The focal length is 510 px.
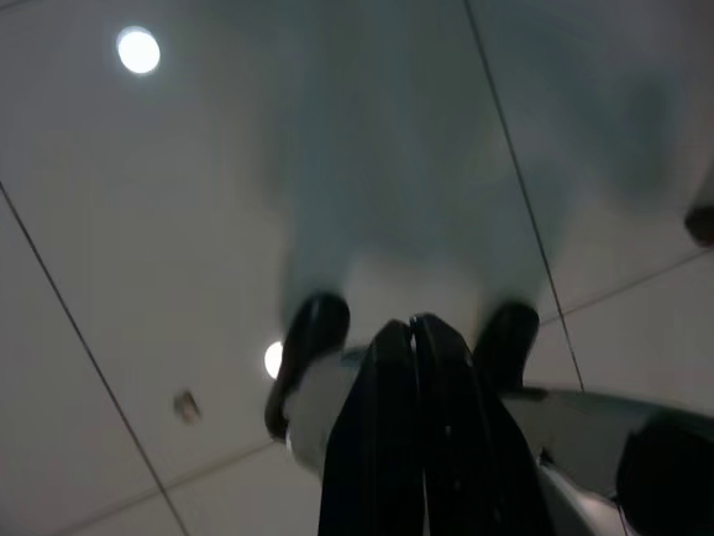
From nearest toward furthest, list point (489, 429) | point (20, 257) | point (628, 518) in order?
point (489, 429) < point (628, 518) < point (20, 257)

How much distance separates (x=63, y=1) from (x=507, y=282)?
620 millimetres

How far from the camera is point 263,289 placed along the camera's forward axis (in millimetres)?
635

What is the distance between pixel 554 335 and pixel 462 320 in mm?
132

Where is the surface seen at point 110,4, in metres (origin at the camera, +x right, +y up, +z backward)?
(-0.274, 0.294, -0.565)

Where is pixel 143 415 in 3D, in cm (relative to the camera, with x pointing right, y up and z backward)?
(-26.6, -18.5, -63.7)

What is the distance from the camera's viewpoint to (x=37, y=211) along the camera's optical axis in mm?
587

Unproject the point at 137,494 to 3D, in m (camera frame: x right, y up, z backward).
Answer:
(-0.281, -0.292, -0.653)

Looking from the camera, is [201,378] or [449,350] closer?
[449,350]

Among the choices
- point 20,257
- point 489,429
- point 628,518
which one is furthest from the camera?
point 20,257

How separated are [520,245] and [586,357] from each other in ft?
0.621

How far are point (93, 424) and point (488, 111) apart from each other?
0.633 meters

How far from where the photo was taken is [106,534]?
2.135 feet

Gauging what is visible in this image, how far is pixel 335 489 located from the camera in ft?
0.229

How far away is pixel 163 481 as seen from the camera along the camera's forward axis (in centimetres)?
65.7

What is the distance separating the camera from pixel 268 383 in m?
0.654

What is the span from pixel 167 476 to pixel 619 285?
655mm

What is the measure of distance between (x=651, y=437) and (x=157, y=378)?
1.766 feet

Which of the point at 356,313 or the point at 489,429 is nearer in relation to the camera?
the point at 489,429

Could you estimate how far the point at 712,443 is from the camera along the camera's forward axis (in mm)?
292

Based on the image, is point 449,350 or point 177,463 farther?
point 177,463

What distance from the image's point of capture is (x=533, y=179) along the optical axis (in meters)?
0.663

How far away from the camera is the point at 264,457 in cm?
67.5
